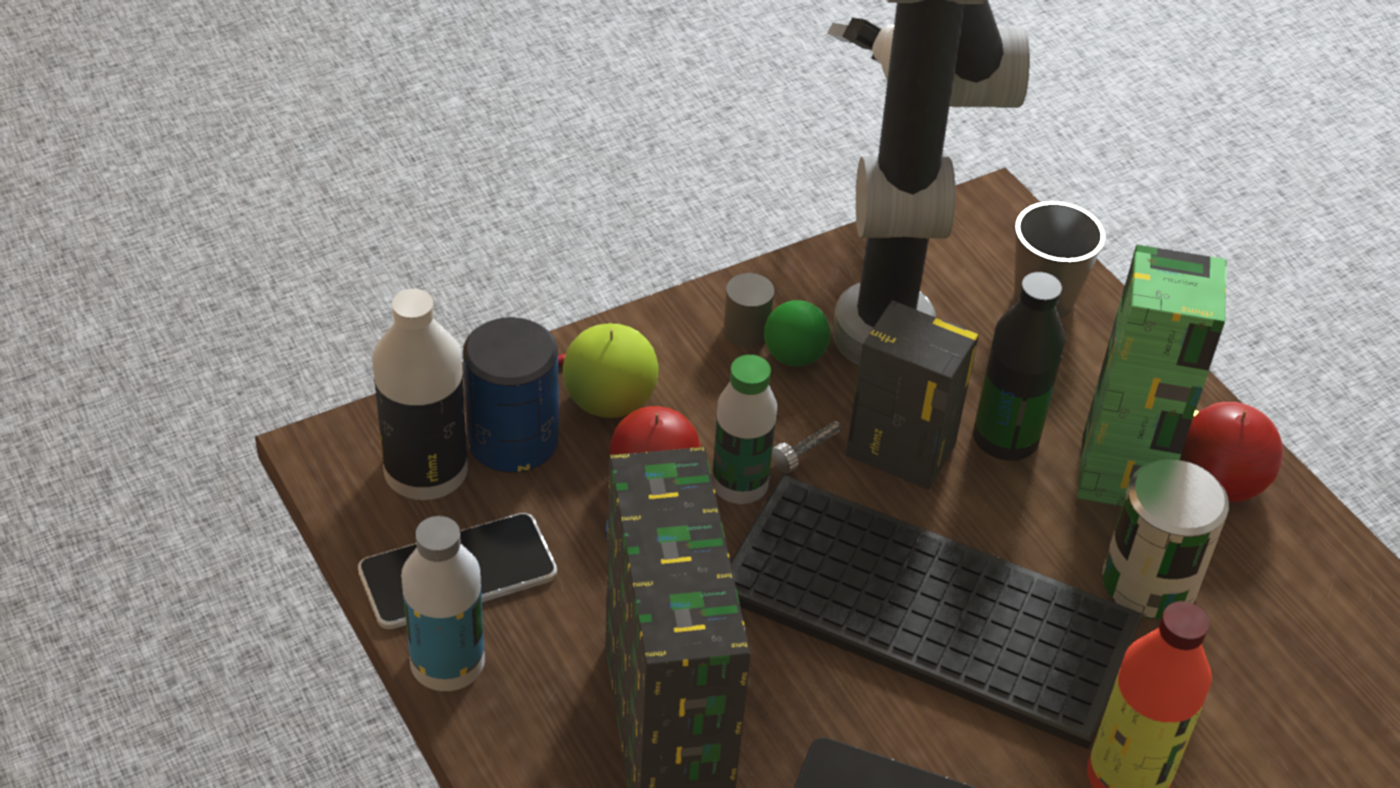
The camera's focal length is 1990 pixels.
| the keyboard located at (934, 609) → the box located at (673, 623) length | 0.33 m |
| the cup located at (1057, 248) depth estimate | 1.76 m |
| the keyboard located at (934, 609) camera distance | 1.51 m |
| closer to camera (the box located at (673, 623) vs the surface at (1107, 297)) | the box located at (673, 623) |
